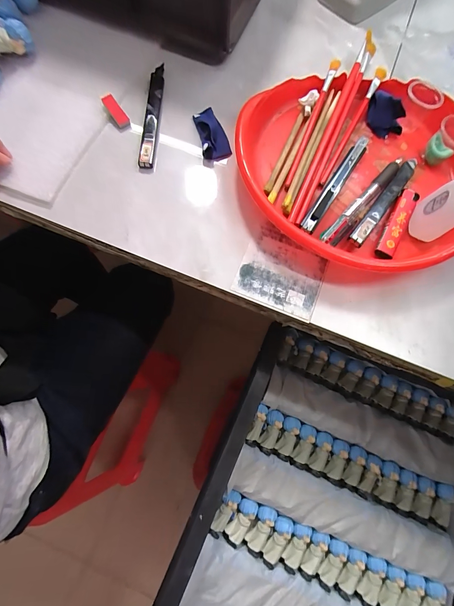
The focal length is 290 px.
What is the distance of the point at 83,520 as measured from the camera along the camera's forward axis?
823 mm

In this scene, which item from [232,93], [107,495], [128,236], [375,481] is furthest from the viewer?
[107,495]

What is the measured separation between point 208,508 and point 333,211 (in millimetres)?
374

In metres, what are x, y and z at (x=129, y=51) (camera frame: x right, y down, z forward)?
(-0.117, -0.304, 0.358)

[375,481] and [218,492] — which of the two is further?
[375,481]

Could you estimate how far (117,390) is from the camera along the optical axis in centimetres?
43.6

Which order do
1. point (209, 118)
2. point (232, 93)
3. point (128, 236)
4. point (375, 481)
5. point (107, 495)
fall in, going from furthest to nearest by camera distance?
1. point (107, 495)
2. point (375, 481)
3. point (232, 93)
4. point (209, 118)
5. point (128, 236)

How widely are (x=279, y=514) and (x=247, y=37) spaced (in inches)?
24.97

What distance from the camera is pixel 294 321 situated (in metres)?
0.27

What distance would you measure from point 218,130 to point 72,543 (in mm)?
1091

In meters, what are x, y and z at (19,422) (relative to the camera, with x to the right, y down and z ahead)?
(-0.249, 0.145, 0.343)

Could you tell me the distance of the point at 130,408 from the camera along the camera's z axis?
93.2cm

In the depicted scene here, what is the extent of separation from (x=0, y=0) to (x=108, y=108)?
0.17 m

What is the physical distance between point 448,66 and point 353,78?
0.13m

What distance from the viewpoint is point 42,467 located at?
0.36 metres

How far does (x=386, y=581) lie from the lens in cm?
38.7

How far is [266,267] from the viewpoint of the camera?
28.0cm

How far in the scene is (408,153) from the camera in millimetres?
326

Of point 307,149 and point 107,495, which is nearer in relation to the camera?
point 307,149

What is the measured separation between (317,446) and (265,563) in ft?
0.56

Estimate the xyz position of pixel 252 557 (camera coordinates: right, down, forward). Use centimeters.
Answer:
(3.5, 34.6, 37.8)

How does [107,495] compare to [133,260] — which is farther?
[107,495]

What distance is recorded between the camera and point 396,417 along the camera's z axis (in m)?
0.44
